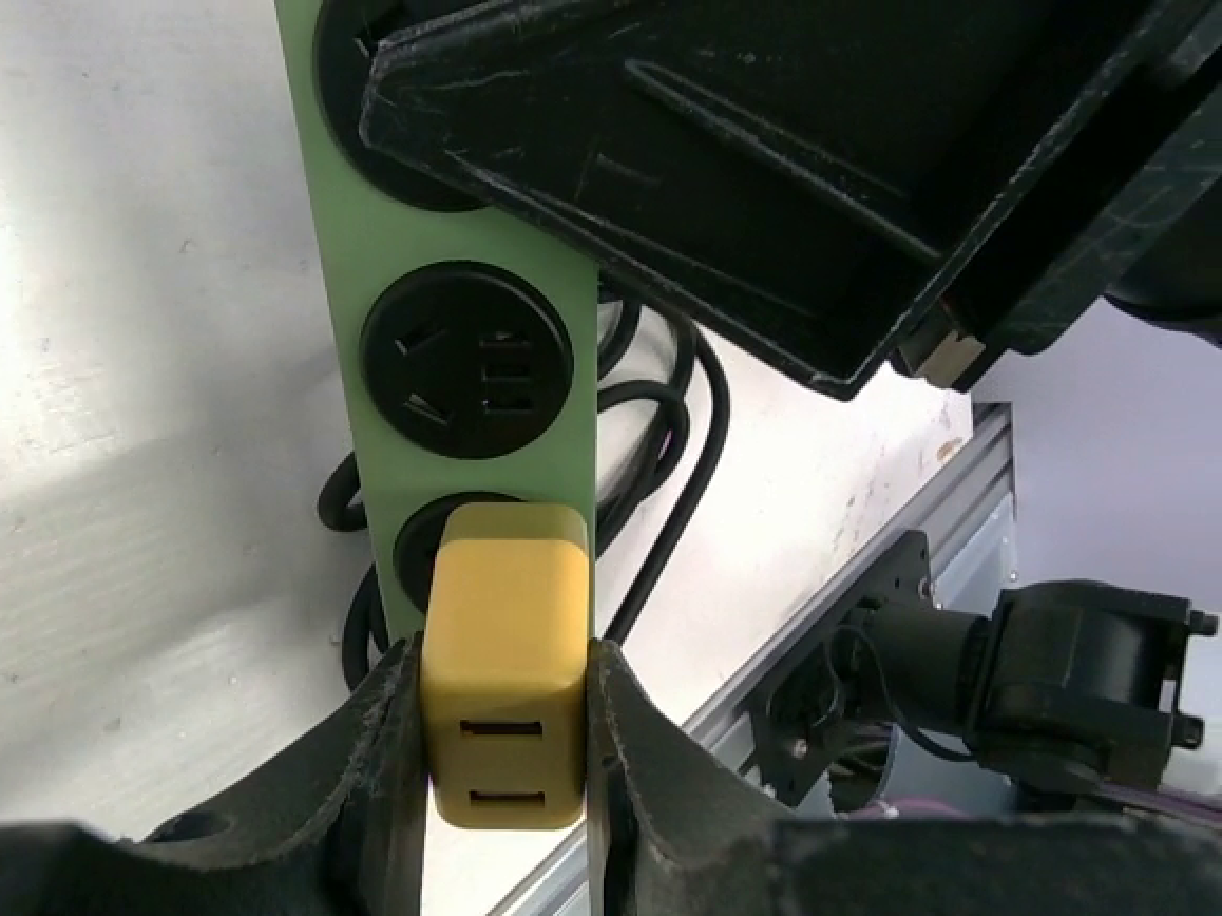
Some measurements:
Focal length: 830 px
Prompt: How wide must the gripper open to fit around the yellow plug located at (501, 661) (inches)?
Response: 1

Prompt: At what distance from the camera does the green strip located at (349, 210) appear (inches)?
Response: 5

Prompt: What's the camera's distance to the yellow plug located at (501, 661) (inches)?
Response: 5

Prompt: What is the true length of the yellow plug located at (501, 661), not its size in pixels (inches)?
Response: 2

